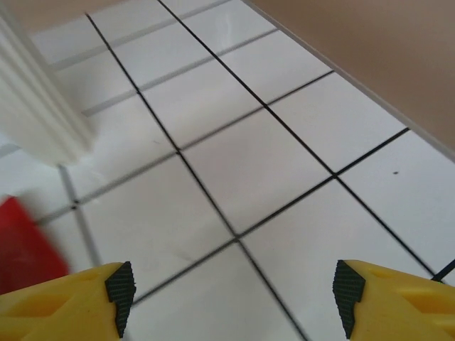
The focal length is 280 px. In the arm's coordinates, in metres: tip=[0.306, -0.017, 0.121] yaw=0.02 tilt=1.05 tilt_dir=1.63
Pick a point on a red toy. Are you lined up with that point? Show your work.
Red toy: at (30, 262)
Spot straight below the gripper: (246, 318)
Offset right in the image ~ -0.160 m
Offset up in the image ~ 0.038 m
Image right, in the arm's axes = (cos(yaw), sin(yaw)) = (cos(0.02), sin(0.02)) = (1.000, 0.020)
Image up, in the arm's axes = (-sin(yaw), cos(yaw)) = (-0.020, 1.000)
Move = offset right * image right + offset up * image up = -0.160 * (1.000, 0.020) + 0.038 * (-0.020, 1.000) = (-0.161, 0.035) m
New position = tip + move = (0.306, -0.017) + (-0.161, 0.035) = (0.145, 0.018) m
Distance to move = sqrt((-0.161)**2 + 0.035**2) = 0.165 m
Lined up (within 0.02 m)? 0.165 >= 0.02, so no
